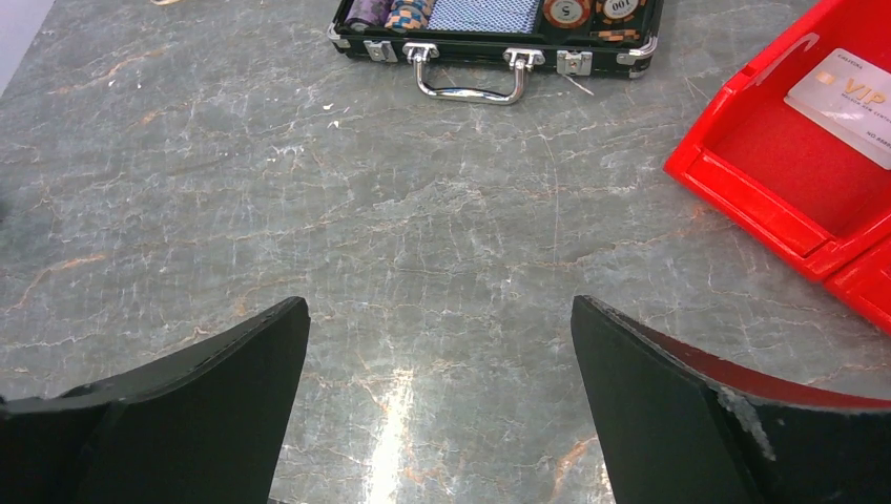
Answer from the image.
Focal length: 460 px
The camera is 341 mm above the table.
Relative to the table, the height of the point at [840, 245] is 50 mm.
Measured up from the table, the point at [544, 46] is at 38 mm.
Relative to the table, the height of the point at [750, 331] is 0 mm.
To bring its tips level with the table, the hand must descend 199 mm.
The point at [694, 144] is 50 mm above the table.
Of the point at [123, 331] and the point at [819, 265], the point at [123, 331] is lower.
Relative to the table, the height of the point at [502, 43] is 37 mm.
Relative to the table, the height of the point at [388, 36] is 38 mm.
